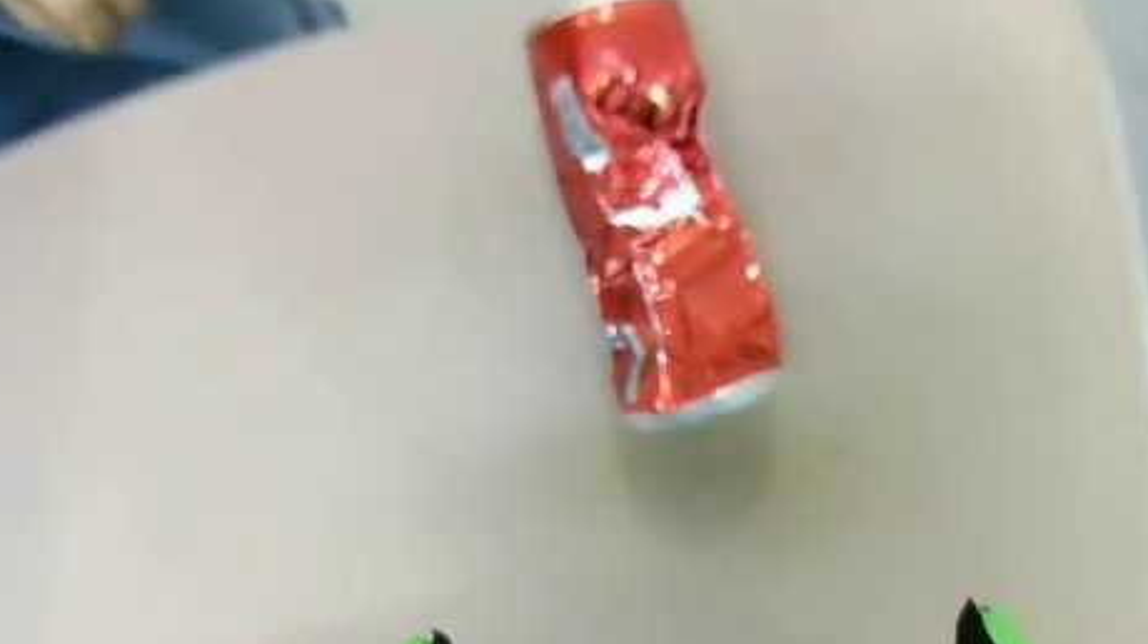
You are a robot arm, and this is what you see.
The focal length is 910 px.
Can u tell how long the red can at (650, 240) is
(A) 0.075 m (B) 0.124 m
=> B
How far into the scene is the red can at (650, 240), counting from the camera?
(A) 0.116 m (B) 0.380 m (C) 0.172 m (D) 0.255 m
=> D
